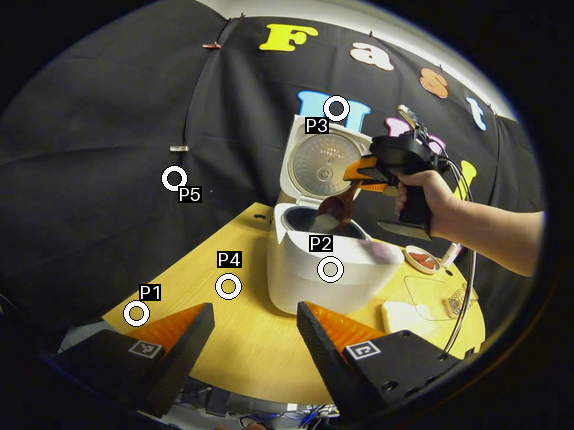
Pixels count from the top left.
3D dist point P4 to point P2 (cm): 23.5
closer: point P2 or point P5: point P2
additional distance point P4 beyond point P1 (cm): 15.7
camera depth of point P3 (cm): 75.9
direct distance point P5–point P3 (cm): 88.0
